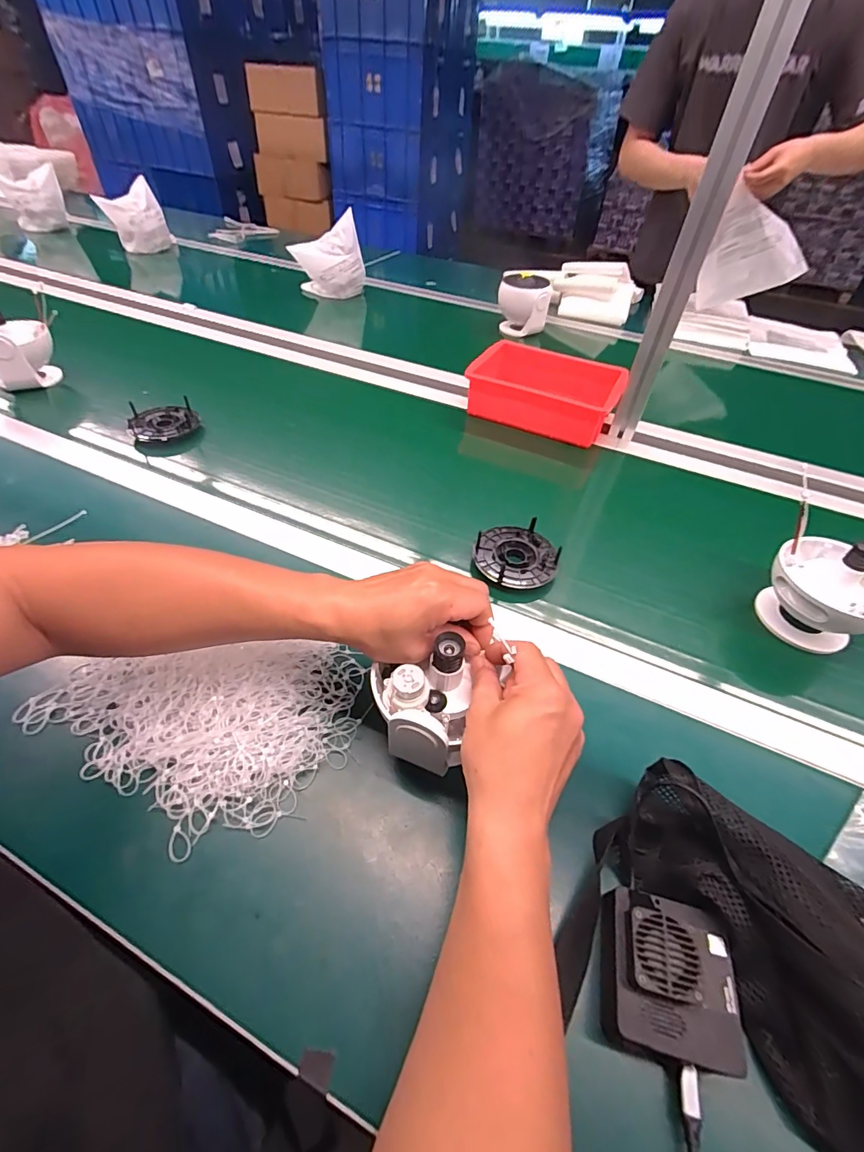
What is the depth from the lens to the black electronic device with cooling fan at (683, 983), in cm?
29.0
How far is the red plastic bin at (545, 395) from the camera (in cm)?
80.6
